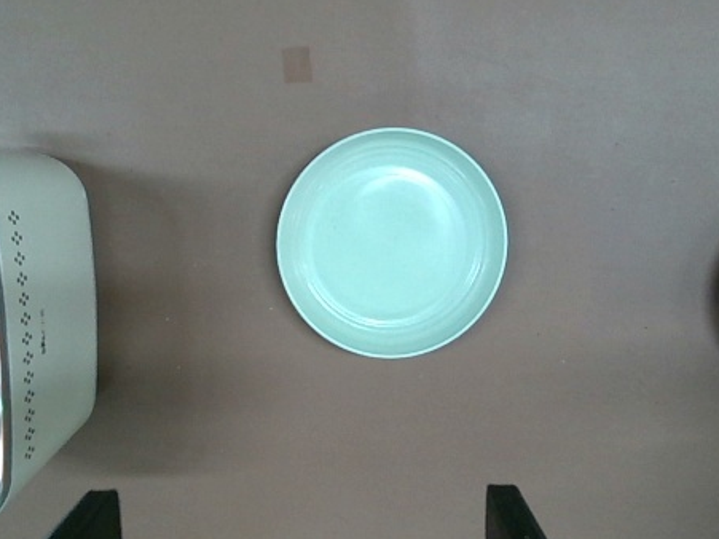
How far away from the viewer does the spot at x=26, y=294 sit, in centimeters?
Roughly 39.6 centimeters

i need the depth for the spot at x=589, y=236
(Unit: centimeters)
Roughly 56.7 centimeters

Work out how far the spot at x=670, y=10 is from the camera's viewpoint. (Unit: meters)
Roughly 0.544 meters

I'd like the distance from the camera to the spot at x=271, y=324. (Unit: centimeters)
Roughly 55.7 centimeters

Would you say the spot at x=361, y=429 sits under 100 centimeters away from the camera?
Yes

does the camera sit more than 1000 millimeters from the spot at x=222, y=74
No

